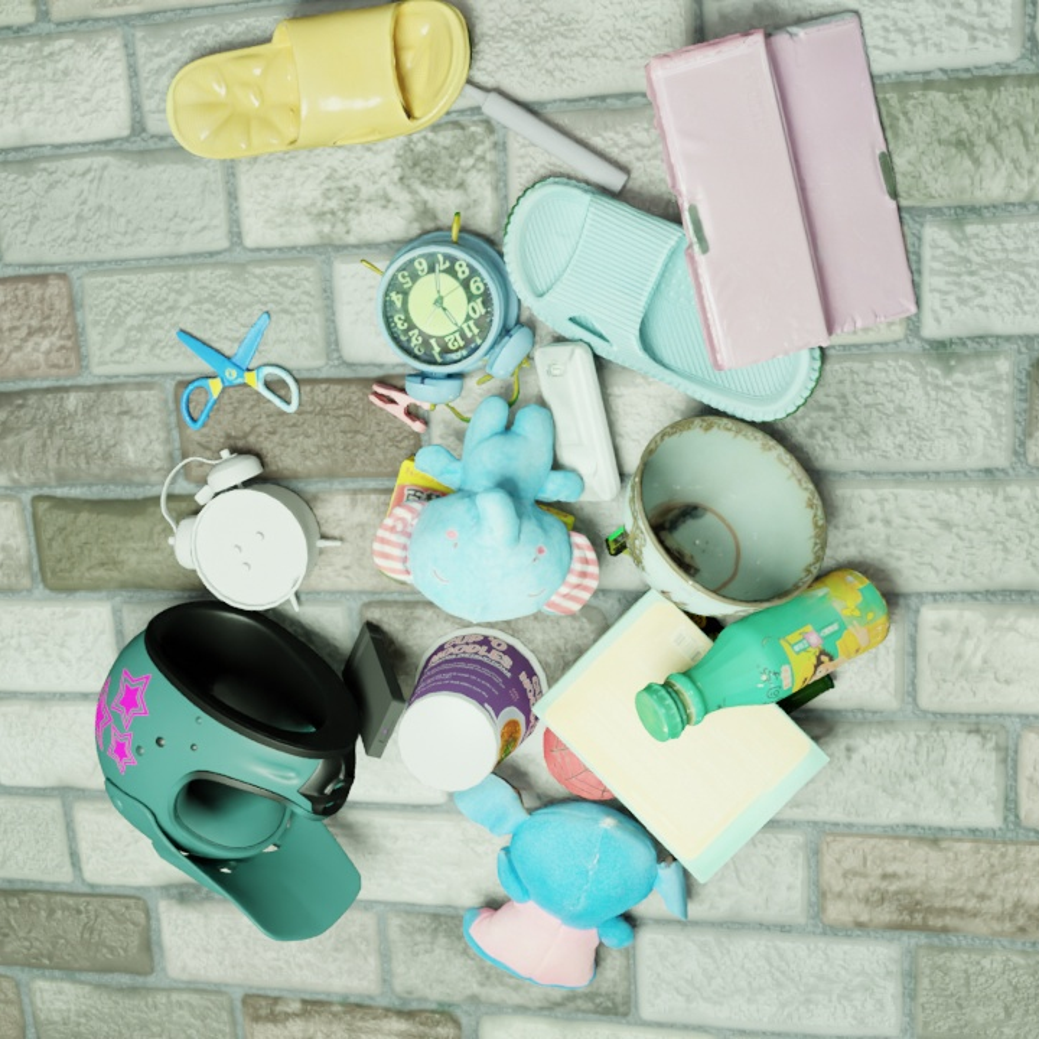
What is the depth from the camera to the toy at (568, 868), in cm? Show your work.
Opposite edges: (464, 914), (686, 912)
Actual size across the line of sight ~ 19.1 cm
Size in the image = sqrt((686 - 464)**2 + (914 - 912)**2) = 222 px
Focal length ~ 1320 px
Depth = focal length * actual size / size in the image = 1320 * 19.1 / 222 = 113.6 cm
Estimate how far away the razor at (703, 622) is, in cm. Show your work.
Opposite edges: (610, 534), (716, 636)
Actual size across the line of sight ~ 12.2 cm
Size in the image = sqrt((716 - 610)**2 + (636 - 534)**2) = 147 px
Depth = focal length * actual size / size in the image = 1320 * 12.2 / 147 = 109.6 cm
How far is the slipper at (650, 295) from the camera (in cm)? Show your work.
Opposite edges: (505, 223), (818, 379)
Actual size across the line of sight ~ 26.9 cm
Size in the image = sqrt((818 - 505)**2 + (379 - 223)**2) = 350 px
Depth = focal length * actual size / size in the image = 1320 * 26.9 / 350 = 101.5 cm
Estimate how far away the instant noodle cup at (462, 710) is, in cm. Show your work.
Opposite edges: (503, 632), (439, 791)
Actual size across the line of sight ~ 14.3 cm
Size in the image = sqrt((503 - 439)**2 + (791 - 632)**2) = 171 px
Depth = focal length * actual size / size in the image = 1320 * 14.3 / 171 = 110.4 cm
